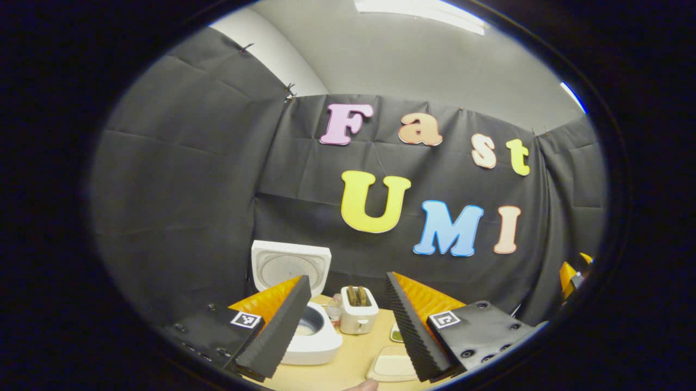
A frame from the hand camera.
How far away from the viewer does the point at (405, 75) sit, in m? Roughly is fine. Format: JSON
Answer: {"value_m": 1.97}
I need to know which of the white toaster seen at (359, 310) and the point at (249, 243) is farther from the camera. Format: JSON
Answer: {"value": "point at (249, 243)"}
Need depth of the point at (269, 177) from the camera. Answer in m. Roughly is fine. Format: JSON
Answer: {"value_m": 1.04}
